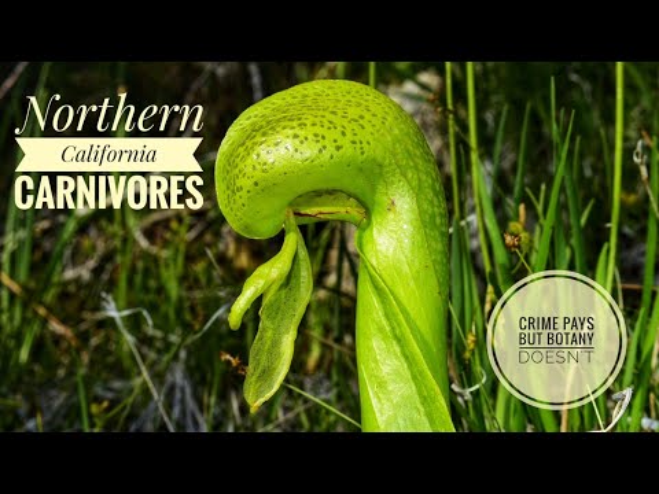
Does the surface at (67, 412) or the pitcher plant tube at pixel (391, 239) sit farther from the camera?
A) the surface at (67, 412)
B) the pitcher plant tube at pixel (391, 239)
A)
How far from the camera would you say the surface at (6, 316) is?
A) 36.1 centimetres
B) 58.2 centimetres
B)
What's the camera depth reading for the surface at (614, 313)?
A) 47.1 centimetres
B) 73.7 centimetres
A)
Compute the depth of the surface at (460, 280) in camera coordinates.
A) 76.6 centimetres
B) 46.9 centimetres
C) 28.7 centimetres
B)
